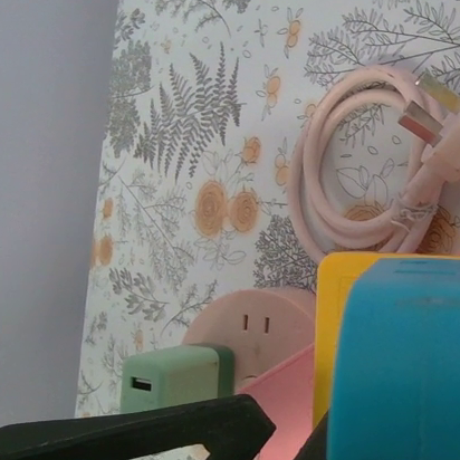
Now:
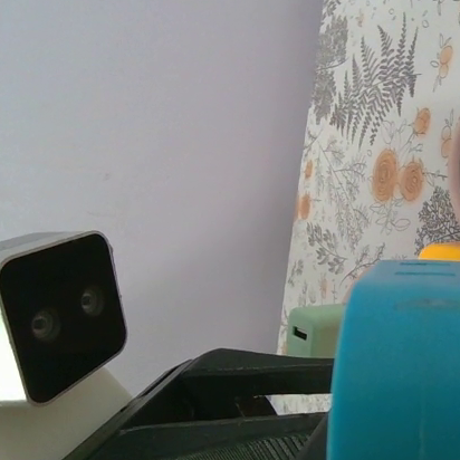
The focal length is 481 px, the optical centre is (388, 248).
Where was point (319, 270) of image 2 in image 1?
[131, 321]
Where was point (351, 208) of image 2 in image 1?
[169, 246]
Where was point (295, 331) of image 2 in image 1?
[133, 382]
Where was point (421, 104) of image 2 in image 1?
[249, 133]
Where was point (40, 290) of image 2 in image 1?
out of view
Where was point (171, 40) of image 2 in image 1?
out of view
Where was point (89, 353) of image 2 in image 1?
moved
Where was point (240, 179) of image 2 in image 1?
[10, 223]
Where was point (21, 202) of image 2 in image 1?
out of view
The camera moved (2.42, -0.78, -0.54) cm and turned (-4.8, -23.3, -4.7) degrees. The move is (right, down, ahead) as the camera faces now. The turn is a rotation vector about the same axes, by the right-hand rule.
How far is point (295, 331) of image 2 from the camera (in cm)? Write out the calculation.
Match in image 1: (133, 382)
Lens distortion: small
Corrected for the turn = (133, 382) rotated by (4.8, 23.3, 4.7) degrees = (344, 315)
Disparity in x = 344 - 295 = 49 px
Pixels from centre = 344 - 388 = -44 px
Depth = (focal length * move right - pixels from centre * move ahead) / disparity = (481 * 2.42 - (-44) * (-0.54)) / 49 = (1164.02 - 23.76) / 49 = 1140.26 / 49 = 23.3 cm
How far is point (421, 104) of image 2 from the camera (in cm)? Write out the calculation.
Match in image 1: (249, 133)
Lens distortion: small
Corrected for the turn = (249, 133) rotated by (4.8, 23.3, 4.7) degrees = (459, 90)
Disparity in x = 459 - 421 = 38 px
Pixels from centre = 459 - 388 = 71 px
Depth = (focal length * move right - pixels from centre * move ahead) / disparity = (481 * 2.42 - 71 * (-0.54)) / 38 = (1164.02 - (-38.34)) / 38 = 1202.36 / 38 = 31.6 cm
